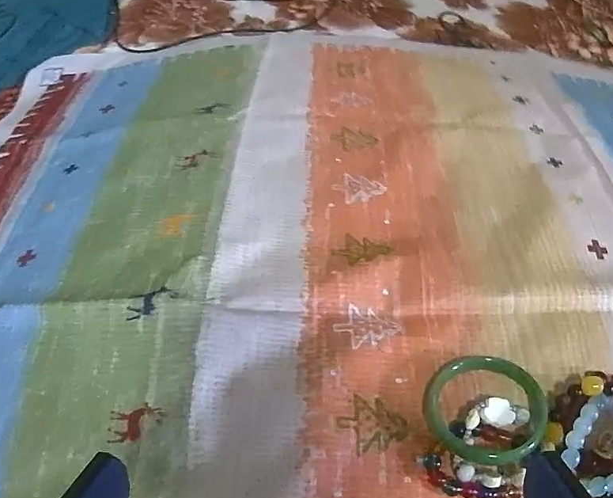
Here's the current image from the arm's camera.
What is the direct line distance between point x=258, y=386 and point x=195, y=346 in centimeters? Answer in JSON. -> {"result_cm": 4.9}
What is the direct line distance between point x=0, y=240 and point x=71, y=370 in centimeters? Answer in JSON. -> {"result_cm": 17.8}
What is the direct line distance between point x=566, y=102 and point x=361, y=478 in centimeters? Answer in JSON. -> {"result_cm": 49.5}
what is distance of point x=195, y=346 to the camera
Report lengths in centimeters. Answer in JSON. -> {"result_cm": 29.0}
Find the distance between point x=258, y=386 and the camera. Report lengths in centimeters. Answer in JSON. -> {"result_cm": 27.2}
